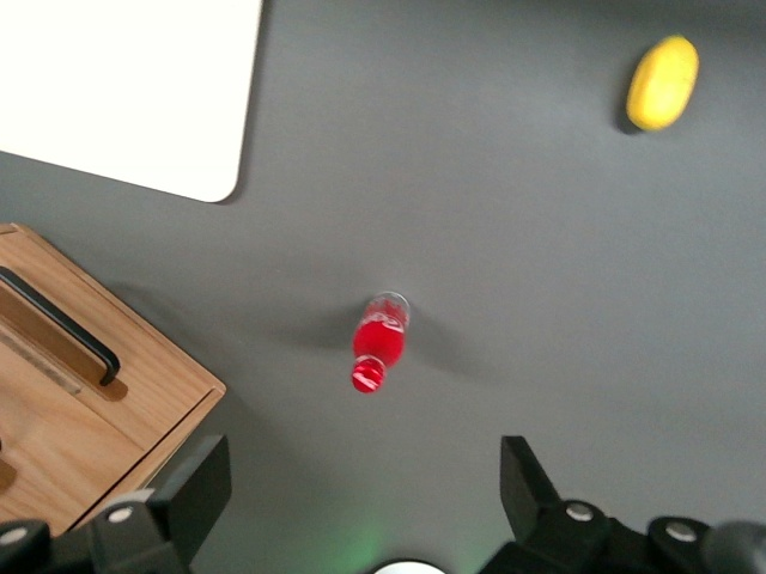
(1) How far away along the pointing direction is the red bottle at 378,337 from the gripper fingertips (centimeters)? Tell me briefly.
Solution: I'd say 30.1 cm.
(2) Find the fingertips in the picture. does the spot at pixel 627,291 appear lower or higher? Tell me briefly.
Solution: The spot at pixel 627,291 is higher in the picture.
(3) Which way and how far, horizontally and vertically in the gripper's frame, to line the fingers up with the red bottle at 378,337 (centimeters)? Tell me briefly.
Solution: Shift 0.1 cm left and 3.5 cm down.
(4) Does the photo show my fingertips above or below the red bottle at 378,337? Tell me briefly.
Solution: The fingertips appear below the red bottle at 378,337 in the photo.
